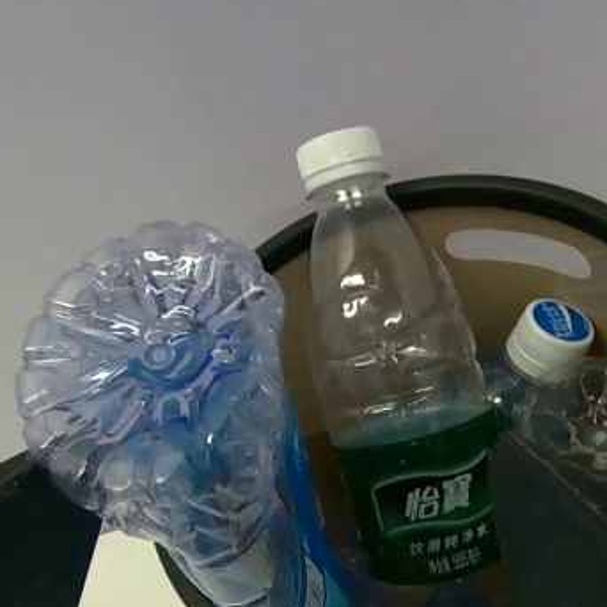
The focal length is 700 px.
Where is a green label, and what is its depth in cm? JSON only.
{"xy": [419, 492], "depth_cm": 23.4}
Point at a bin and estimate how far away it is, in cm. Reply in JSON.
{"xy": [517, 240], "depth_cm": 27.3}
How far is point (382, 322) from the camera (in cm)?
25.1
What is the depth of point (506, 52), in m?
0.295
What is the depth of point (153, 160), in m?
0.313
